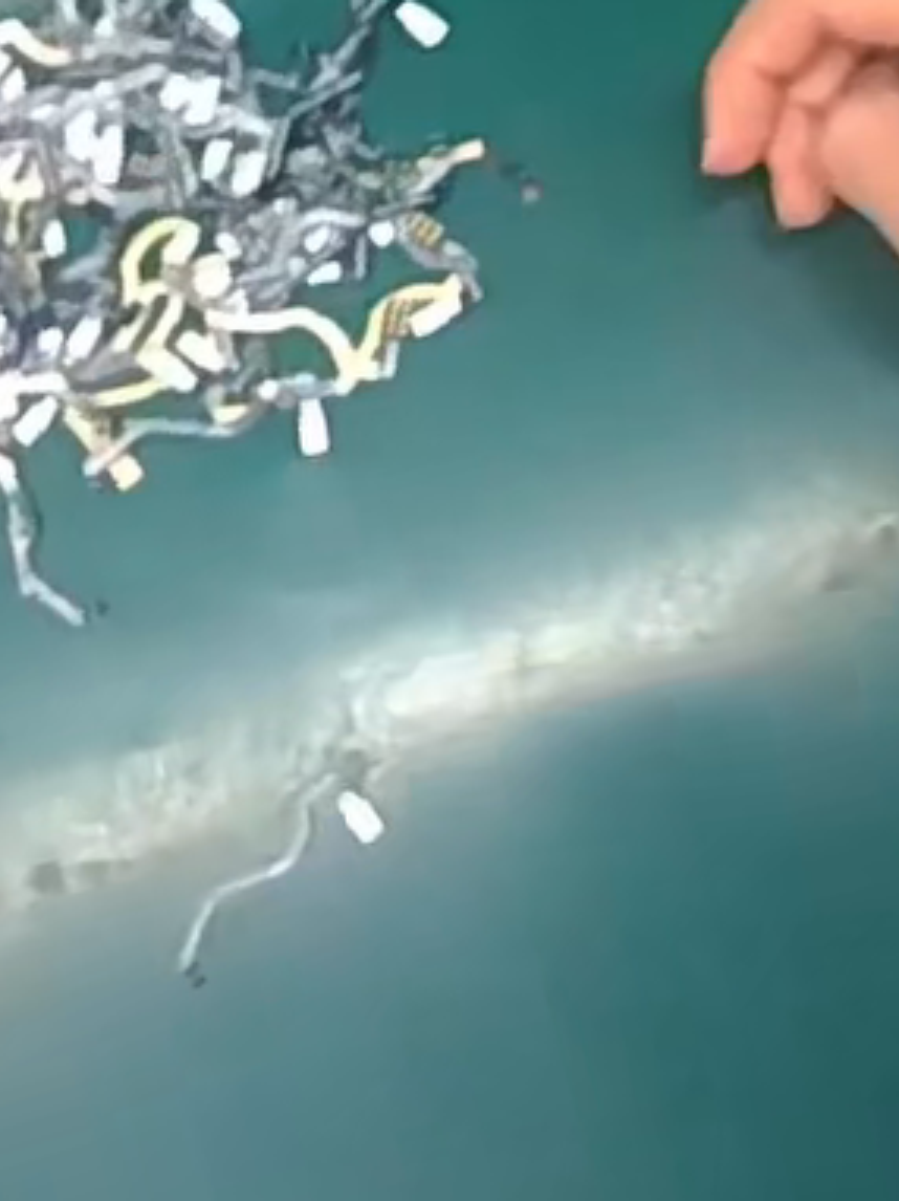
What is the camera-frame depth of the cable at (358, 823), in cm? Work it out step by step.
Opposite edges: (176, 959), (369, 792)
Real size parallel to the image plane ≈ 5.5 cm
Apparent size = √((369 − 176)² + (959 − 792)²) = 255 px
Focal length ≈ 1800 px
Distance = focal length × real size / apparent size = 1800 × 5.5 / 255 = 38.8 cm
